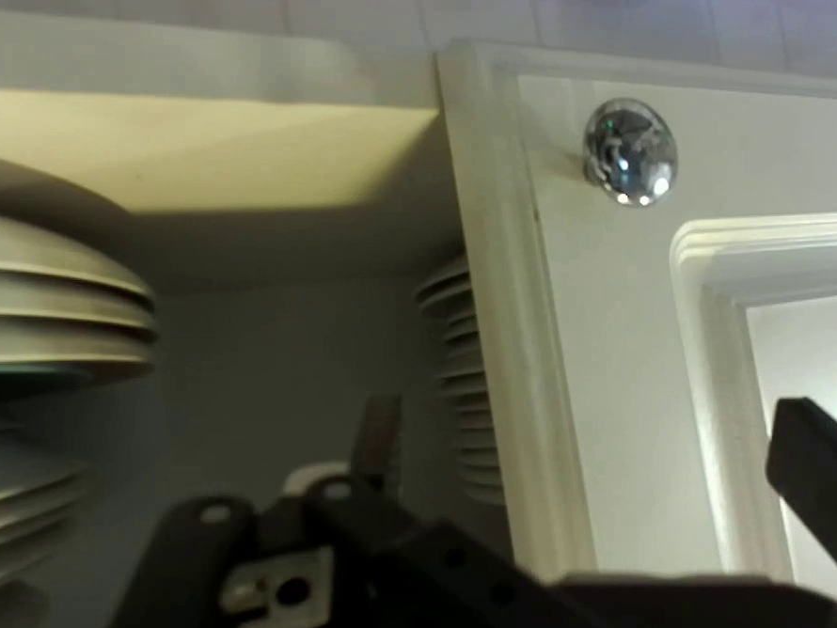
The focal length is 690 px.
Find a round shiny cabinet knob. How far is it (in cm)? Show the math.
Pixel: (629, 153)
Endpoints: (626, 204), (635, 100)
Apparent size = √((635 − 626)² + (204 − 100)²) = 104 px
Actual size ≈ 2.8 cm
Distance = focal length × actual size / apparent size = 690 × 2.8 / 104 = 18.6 cm
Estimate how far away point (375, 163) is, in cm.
23.8
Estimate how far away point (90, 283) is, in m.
0.214
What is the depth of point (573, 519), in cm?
18.1
